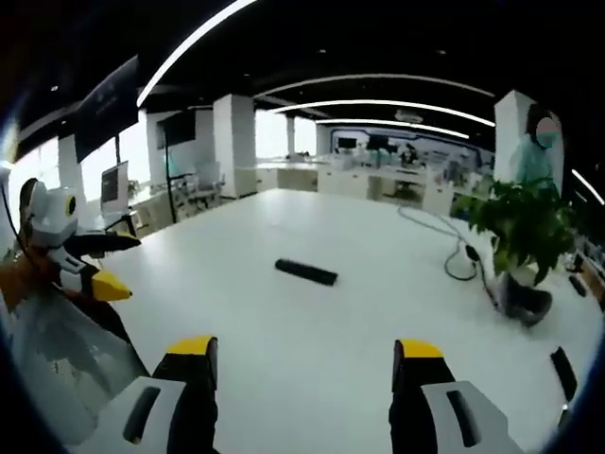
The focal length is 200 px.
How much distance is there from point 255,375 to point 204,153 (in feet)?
14.93

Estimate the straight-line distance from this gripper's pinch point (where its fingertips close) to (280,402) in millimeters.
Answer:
168

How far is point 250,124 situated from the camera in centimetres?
361.1

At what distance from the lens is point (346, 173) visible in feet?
8.61

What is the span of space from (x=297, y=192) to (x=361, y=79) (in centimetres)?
358.3

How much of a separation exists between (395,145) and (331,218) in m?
4.67

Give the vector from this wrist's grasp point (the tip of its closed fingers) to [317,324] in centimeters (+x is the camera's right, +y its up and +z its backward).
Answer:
(1.1, -8.4, -19.2)

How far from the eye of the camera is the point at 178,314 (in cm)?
32.1

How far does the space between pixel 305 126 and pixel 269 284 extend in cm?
579.7

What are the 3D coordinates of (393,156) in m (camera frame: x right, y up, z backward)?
(2.145, 2.072, -4.119)

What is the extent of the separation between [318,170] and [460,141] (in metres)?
4.29

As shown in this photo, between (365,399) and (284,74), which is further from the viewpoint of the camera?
(284,74)

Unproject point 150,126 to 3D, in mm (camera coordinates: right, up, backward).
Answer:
(-3110, 2374, -2626)

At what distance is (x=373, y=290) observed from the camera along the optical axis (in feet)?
1.30

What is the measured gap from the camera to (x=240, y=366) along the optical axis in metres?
0.24

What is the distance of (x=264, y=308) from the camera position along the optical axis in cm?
35.5

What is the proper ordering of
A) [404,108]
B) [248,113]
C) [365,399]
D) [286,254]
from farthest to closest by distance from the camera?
1. [404,108]
2. [248,113]
3. [286,254]
4. [365,399]

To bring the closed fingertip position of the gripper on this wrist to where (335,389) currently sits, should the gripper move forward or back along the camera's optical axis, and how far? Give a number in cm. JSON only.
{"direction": "forward", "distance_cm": 8.4}

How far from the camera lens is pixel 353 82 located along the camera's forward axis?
3.07 meters

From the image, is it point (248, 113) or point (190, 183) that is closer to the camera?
point (190, 183)

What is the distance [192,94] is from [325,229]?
4490 mm

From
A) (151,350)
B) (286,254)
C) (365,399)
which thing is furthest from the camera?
(286,254)

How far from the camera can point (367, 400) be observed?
7.48 inches

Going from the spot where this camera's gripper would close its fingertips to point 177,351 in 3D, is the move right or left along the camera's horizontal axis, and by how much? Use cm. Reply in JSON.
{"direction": "left", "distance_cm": 7.7}

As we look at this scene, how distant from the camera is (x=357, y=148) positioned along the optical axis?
14.446 feet

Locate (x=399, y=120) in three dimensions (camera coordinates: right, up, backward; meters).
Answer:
(2.592, 3.334, -4.236)

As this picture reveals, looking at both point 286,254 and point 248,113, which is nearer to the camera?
point 286,254
